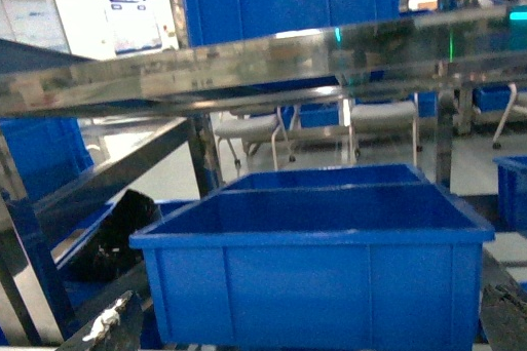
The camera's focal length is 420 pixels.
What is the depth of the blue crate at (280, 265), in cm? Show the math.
Real size ≈ 43.7 cm
Opposite edges: (145, 263), (479, 269)
Apparent size = √((479 - 145)² + (269 - 263)²) = 334 px
Depth = focal length × real size / apparent size = 420 × 43.7 / 334 = 55.0 cm
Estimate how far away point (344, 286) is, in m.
0.532
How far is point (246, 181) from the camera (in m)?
1.174
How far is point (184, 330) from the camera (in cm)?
60.2
